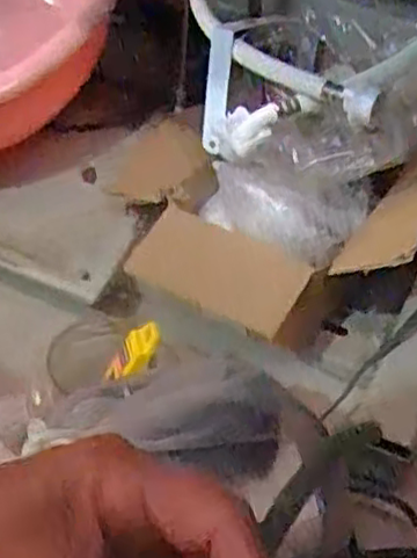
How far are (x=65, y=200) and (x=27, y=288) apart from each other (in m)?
0.089

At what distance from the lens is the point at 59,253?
72.4 centimetres

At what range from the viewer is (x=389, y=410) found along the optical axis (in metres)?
0.640

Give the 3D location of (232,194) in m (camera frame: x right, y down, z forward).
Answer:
(0.020, -0.070, 0.649)

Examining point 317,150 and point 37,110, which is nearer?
point 317,150

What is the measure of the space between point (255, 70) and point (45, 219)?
0.234 m

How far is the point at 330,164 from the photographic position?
61.5 centimetres

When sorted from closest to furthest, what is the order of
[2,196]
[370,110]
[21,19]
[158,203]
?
[370,110], [158,203], [2,196], [21,19]

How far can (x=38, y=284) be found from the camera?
735mm

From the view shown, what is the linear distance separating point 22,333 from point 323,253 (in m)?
0.292

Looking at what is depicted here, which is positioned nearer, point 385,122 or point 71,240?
point 385,122

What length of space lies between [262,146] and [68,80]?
0.198 meters

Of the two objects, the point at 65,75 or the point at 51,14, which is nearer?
the point at 65,75

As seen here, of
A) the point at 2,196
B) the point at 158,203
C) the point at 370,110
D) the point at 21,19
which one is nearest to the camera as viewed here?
the point at 370,110

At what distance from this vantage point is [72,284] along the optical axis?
728 millimetres

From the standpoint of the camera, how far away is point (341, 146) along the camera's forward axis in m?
0.621

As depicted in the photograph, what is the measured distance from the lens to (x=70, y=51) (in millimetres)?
663

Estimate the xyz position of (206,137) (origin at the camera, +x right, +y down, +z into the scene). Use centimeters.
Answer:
(-0.1, -11.8, 65.8)

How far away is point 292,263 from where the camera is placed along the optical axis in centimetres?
64.0

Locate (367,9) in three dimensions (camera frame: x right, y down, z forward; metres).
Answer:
(0.147, -0.248, 0.714)

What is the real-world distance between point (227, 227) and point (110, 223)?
0.119 m

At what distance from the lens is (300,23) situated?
2.355 ft

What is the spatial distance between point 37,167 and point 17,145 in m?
0.027
